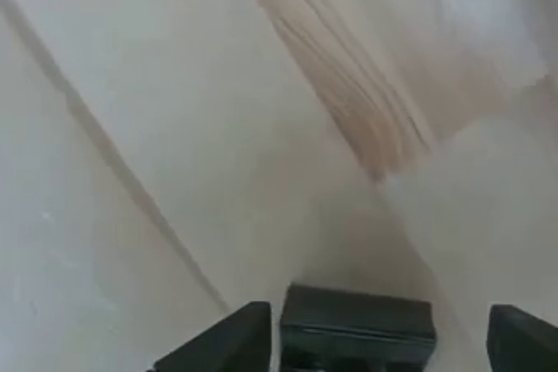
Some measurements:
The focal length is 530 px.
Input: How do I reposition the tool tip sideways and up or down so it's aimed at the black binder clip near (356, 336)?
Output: Roughly 0.2 inches left and 0.2 inches down.
